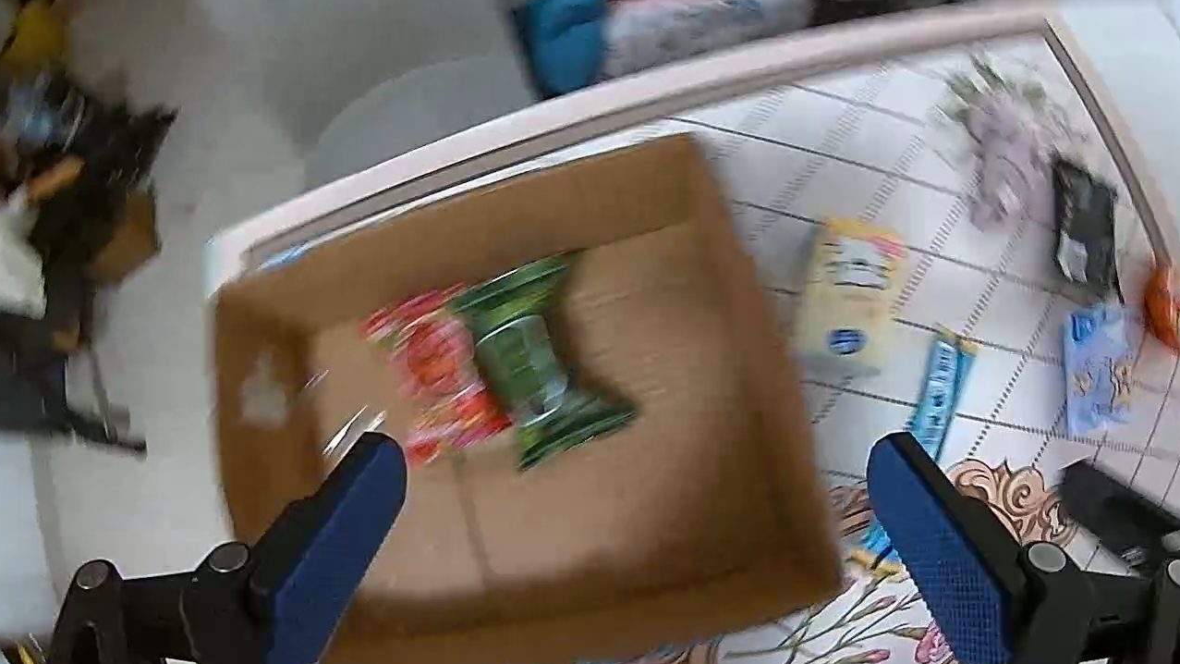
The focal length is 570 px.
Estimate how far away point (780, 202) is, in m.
0.39
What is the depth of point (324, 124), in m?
0.76
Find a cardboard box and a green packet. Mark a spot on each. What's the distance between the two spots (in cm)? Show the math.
Cardboard box: pixel (687, 523), depth ≈ 32.2 cm
Green packet: pixel (554, 415), depth ≈ 31.0 cm
Offset in the image plane ≈ 10.6 cm
Depth offset = 32.2 − 31.0 = 1.2 cm
Straight-line distance = √(offset in the image plane² + depth offset²) = √(10.6² + 1.2²) = 10.7 cm
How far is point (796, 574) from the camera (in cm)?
26.4
